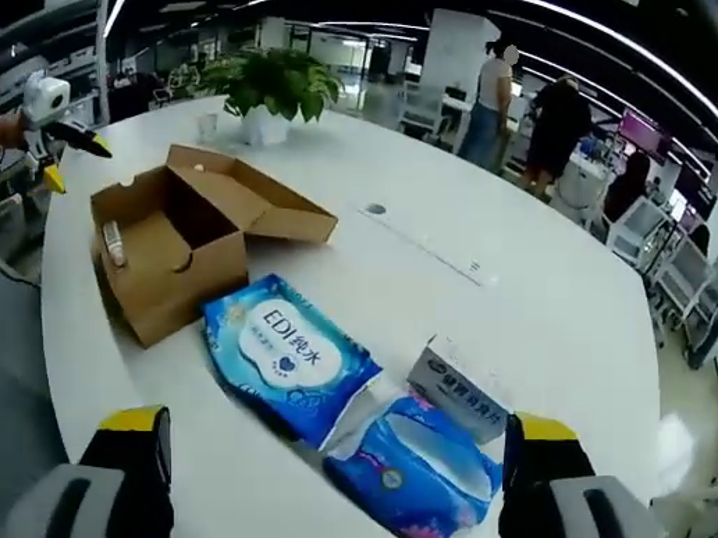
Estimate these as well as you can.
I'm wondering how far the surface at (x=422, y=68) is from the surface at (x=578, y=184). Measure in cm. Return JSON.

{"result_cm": 385.2}

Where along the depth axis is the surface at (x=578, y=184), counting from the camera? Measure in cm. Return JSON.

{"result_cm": 217.5}

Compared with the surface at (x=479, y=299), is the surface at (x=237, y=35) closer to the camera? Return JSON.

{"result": false}

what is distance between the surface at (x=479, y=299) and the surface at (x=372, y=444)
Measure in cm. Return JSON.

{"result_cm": 29.0}

